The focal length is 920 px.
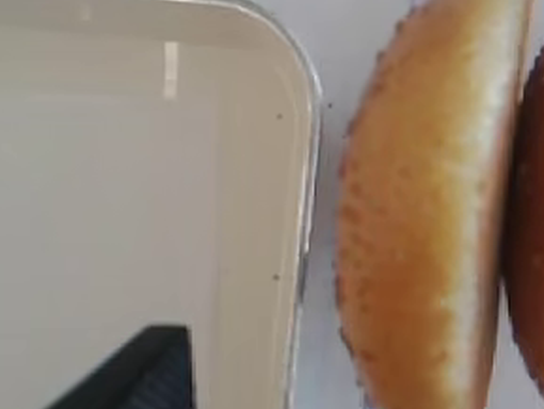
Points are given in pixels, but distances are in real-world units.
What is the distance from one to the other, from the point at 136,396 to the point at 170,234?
0.158 m

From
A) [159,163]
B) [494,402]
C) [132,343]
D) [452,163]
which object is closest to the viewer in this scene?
[132,343]

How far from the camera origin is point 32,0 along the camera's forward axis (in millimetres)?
260

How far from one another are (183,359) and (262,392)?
141 mm

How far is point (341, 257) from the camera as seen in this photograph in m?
0.155

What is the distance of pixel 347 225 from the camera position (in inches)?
6.04

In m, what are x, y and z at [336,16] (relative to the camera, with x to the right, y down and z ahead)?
(0.017, -0.050, 0.244)

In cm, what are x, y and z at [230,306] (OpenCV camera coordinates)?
(-1.1, 2.8, 25.5)

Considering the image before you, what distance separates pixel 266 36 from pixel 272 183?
0.039 metres

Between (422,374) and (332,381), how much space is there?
0.105 meters

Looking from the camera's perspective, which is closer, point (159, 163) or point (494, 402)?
point (494, 402)

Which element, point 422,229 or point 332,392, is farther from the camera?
point 332,392

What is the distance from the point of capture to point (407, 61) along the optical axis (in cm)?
15.2

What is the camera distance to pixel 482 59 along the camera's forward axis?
145mm

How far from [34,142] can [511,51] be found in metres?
0.158

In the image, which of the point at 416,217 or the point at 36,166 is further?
the point at 36,166

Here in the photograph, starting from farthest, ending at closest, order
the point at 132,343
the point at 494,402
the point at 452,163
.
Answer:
the point at 494,402, the point at 452,163, the point at 132,343

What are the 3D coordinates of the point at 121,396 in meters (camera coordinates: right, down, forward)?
(-0.015, 0.020, 0.099)

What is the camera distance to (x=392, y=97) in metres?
0.150

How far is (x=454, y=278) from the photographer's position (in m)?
0.139

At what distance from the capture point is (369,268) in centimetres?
14.7

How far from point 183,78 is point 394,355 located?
129mm

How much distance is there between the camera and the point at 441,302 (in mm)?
141
